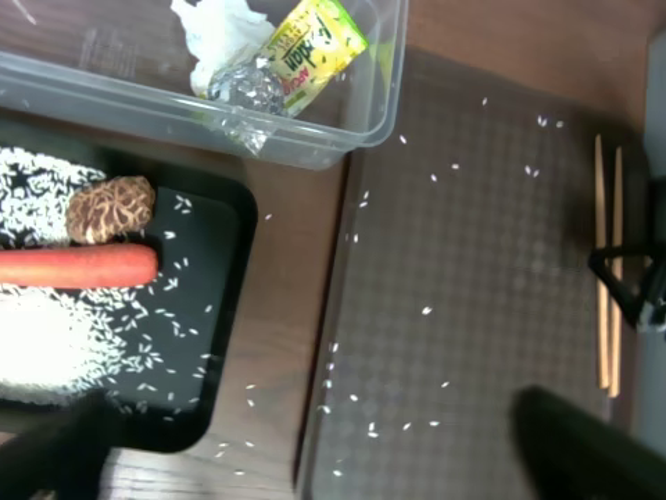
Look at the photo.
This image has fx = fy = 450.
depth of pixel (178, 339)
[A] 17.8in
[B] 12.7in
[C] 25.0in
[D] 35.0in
B
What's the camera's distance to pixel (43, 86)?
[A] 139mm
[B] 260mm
B
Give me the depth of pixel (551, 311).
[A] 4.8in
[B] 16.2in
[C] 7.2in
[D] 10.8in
B
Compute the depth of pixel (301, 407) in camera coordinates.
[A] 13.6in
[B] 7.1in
A
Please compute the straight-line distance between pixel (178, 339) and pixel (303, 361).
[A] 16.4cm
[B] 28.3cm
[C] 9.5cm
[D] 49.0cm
C
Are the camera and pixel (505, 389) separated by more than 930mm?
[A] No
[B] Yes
A
